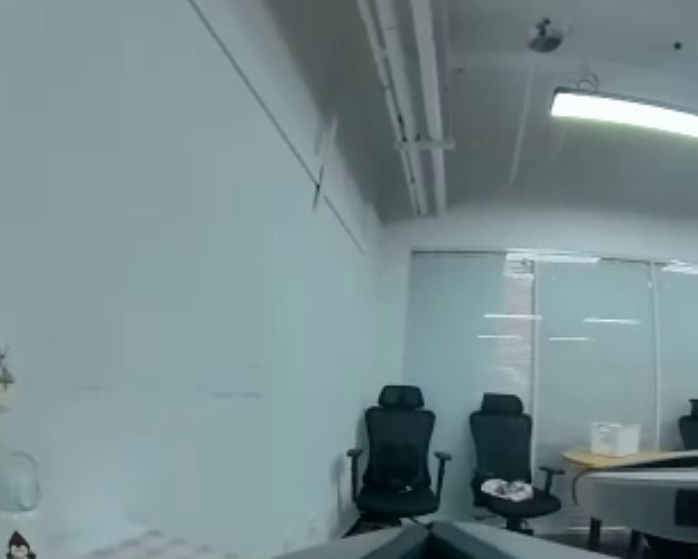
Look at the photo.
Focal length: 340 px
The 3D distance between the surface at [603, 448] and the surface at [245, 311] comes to 2.0 m.
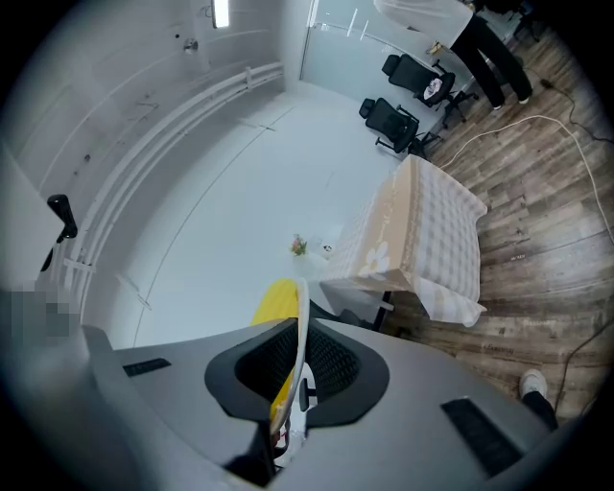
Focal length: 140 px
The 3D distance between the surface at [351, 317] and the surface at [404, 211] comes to 0.6 m.
